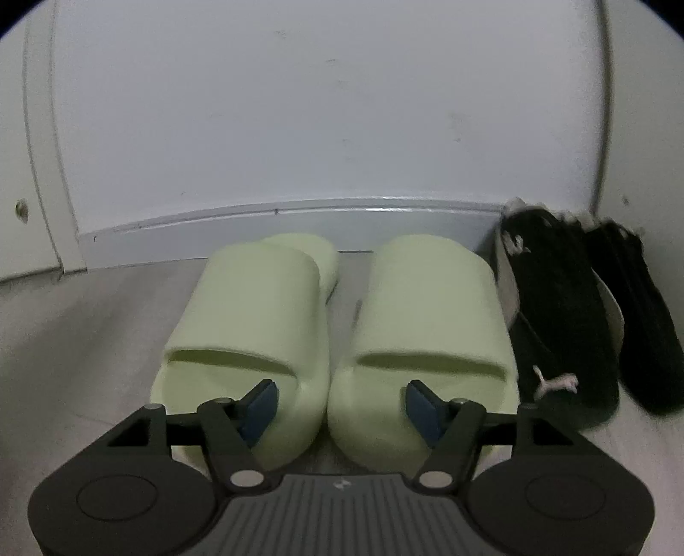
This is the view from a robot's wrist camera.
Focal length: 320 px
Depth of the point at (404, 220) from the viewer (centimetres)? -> 33.8
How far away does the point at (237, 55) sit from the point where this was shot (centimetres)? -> 24.3
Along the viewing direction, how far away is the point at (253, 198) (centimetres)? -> 33.9
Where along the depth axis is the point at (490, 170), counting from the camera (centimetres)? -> 30.6
